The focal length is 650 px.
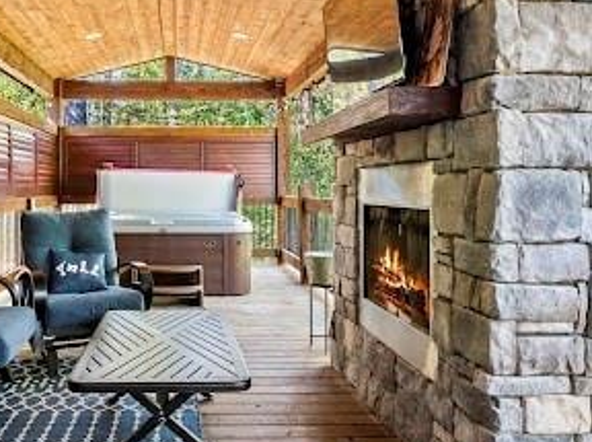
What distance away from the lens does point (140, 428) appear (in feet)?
8.66

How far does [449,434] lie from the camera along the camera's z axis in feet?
8.38

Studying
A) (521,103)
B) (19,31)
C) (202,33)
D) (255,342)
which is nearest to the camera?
(521,103)

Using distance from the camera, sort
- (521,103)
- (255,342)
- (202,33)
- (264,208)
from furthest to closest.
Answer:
1. (264,208)
2. (202,33)
3. (255,342)
4. (521,103)

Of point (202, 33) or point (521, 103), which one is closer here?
point (521, 103)

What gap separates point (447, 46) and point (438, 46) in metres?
0.07

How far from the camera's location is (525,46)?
224cm

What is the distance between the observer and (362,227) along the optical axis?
366 cm

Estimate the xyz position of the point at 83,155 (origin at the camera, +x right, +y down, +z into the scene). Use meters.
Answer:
(-2.98, -0.92, 8.76)

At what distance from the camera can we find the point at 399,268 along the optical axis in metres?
3.15

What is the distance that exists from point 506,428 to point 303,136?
2.03 m

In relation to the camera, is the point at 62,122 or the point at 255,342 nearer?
the point at 255,342

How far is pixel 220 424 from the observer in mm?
3086

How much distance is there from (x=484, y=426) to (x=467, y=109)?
3.42 feet

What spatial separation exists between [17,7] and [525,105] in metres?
4.88

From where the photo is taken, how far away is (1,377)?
3.51m

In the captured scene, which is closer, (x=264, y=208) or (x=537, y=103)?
(x=537, y=103)

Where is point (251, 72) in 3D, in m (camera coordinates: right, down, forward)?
(-0.63, -2.03, 8.96)

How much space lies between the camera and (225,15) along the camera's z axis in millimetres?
6613

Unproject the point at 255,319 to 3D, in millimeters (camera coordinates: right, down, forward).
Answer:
(-358, 817, 5516)

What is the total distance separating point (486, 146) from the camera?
2.29 meters

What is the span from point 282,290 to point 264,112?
3.29m

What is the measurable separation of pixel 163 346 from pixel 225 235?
3.85 metres
